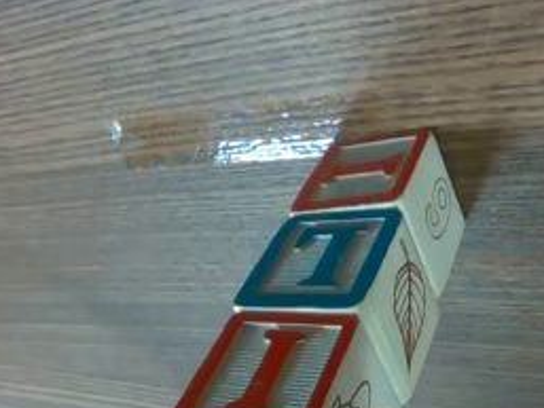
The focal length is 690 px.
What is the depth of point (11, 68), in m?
0.203
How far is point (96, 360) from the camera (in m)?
0.315
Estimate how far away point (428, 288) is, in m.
0.155
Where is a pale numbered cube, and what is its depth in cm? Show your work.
Location: (379, 172)
Edge pixels: (326, 152), (463, 228)
Span in the image = √((463 - 326)² + (228 - 152)²) = 157 px
True span ≈ 4.0 cm
Distance = focal length · true span / span in the image = 690 · 4.0 / 157 = 17.6 cm
